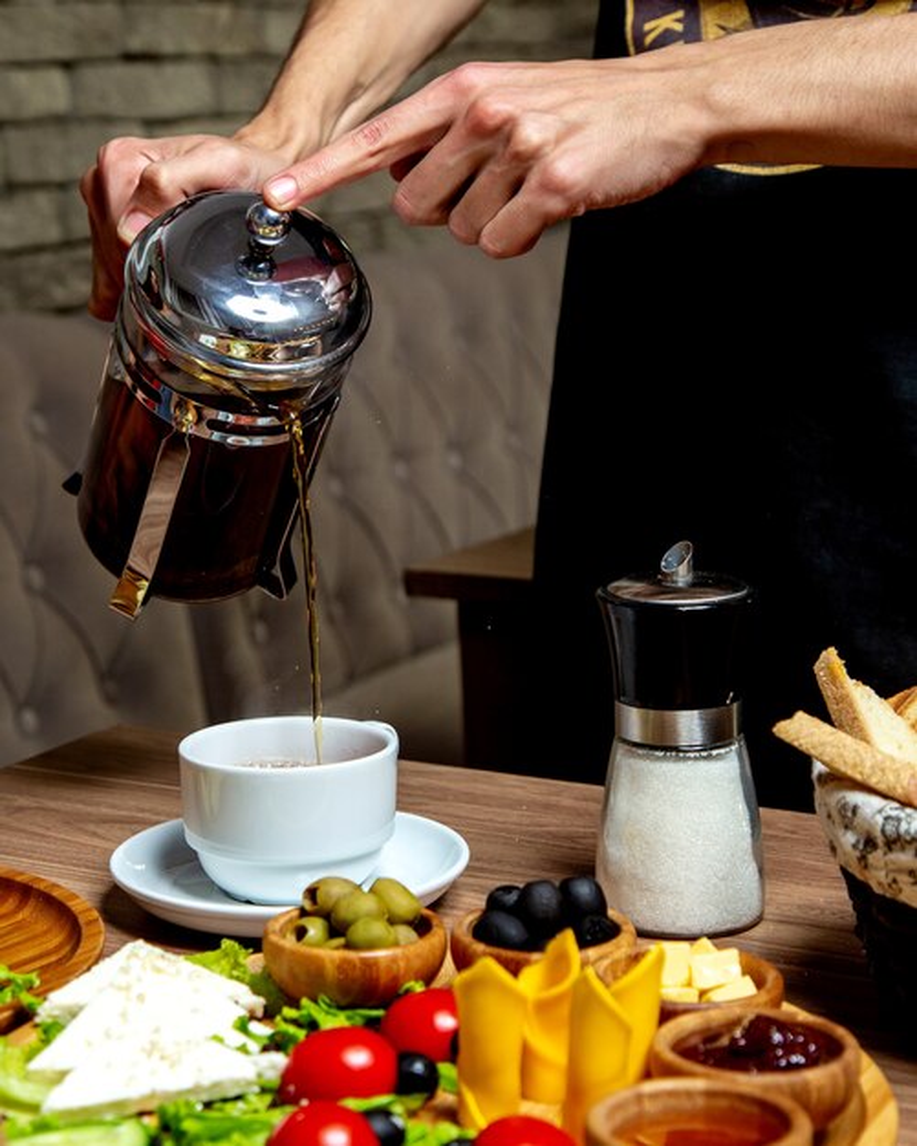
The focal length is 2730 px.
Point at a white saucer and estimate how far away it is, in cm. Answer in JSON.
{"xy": [229, 918], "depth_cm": 115.2}
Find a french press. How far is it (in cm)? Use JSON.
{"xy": [218, 396], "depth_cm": 118.9}
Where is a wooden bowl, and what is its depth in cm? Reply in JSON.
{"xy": [696, 1113], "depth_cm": 91.9}
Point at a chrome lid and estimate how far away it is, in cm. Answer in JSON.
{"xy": [248, 291], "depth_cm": 116.5}
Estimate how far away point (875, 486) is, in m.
1.455
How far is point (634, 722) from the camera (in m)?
1.168
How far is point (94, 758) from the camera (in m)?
1.449
